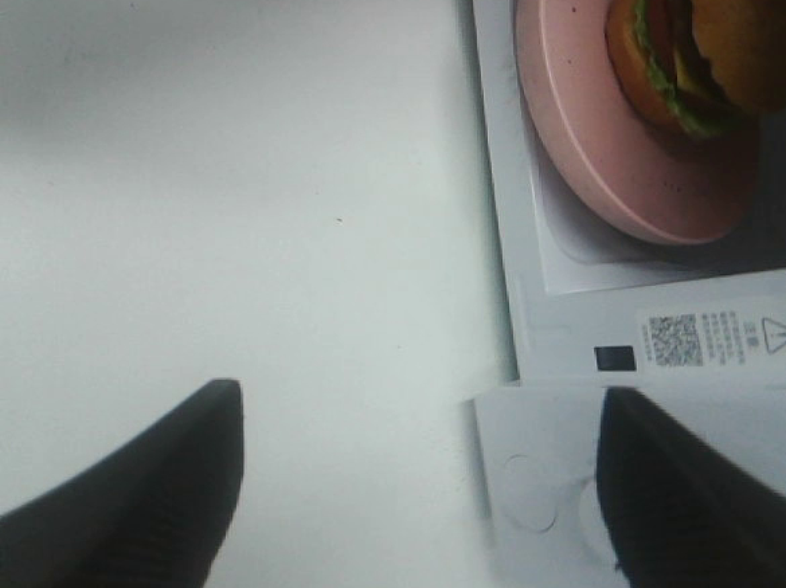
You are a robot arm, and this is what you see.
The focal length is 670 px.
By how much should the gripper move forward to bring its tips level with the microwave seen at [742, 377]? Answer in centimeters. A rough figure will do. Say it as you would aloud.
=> Ten centimetres.
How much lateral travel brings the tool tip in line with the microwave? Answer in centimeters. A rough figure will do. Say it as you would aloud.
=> Right: eleven centimetres.
